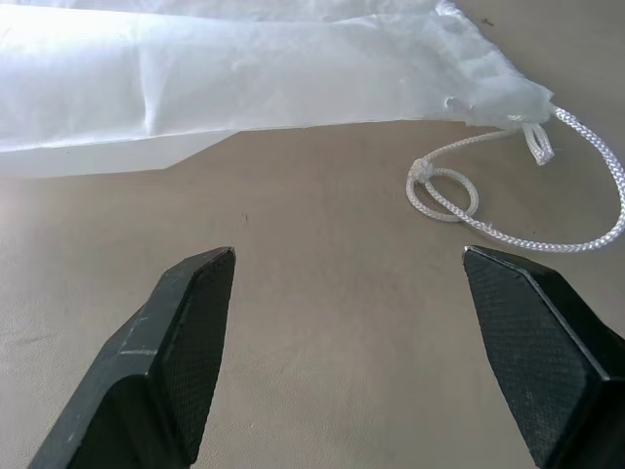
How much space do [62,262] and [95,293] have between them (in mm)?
19

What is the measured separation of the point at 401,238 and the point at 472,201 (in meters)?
0.033

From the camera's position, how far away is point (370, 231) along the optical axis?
0.159 meters

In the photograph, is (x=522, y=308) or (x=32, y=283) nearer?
(x=522, y=308)

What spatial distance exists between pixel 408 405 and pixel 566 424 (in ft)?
0.206

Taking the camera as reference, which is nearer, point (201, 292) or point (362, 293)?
point (201, 292)

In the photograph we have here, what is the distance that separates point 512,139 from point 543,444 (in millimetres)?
145

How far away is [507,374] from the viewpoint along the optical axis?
8.0cm

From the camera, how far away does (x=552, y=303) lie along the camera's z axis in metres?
0.067

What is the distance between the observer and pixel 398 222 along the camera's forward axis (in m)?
0.161

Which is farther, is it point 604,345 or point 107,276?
point 107,276

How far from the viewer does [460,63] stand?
199 mm

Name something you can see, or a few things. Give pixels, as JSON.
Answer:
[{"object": "bag", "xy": [244, 77]}]

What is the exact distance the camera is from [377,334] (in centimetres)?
13.3

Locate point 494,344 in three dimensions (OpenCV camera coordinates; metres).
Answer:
(0.041, 0.024, 0.086)

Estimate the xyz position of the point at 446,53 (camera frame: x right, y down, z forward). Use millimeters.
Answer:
(71, -99, 203)

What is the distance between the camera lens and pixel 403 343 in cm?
13.1

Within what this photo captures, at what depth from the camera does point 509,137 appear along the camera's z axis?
176mm
